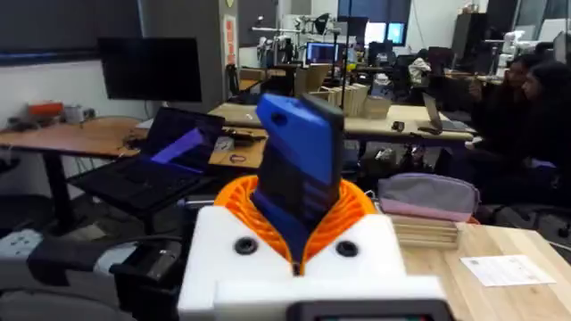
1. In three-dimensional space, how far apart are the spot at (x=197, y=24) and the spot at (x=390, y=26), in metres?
Roughly 4.416 metres.
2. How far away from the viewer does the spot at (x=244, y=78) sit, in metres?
Close to 3.912 metres.
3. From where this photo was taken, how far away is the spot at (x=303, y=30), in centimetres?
Roughly 554.6 centimetres.
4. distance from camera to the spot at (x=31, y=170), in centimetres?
The camera is 196.8 centimetres from the spot at (x=31, y=170).
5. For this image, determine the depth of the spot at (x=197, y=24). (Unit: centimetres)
Roughly 253.4 centimetres from the viewpoint.
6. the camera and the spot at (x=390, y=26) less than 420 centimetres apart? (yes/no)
no
